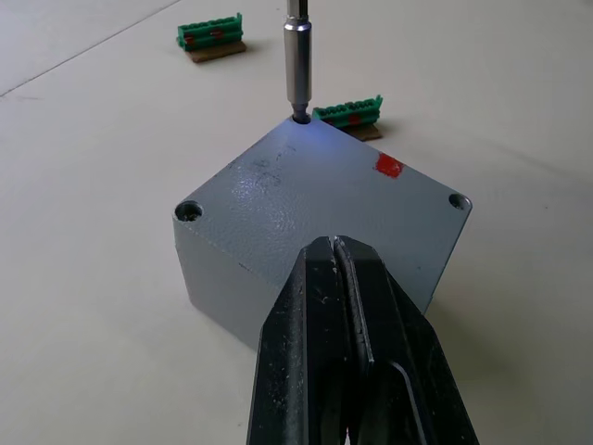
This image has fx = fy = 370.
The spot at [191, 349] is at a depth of 13.5 cm.
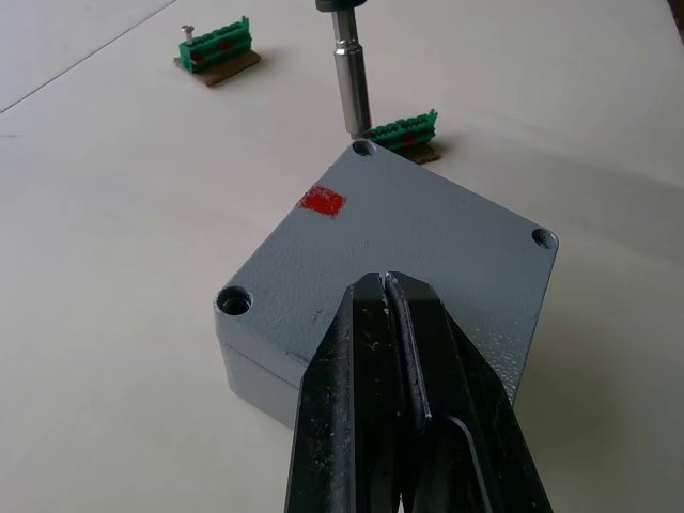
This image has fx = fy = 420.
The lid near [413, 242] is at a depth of 11.9 cm.
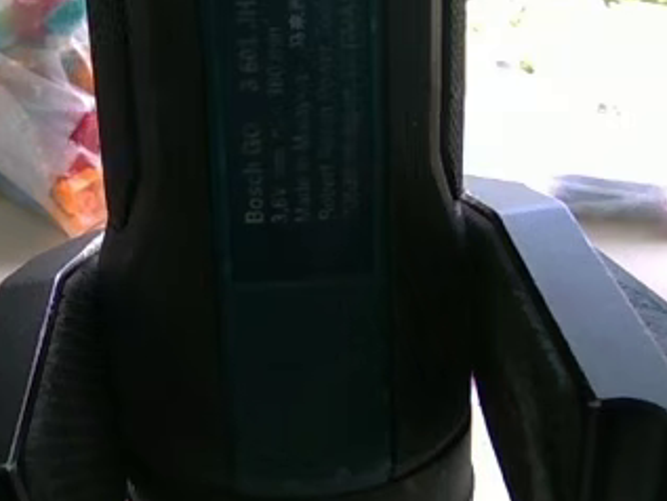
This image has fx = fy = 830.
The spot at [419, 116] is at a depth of 7.0 cm.
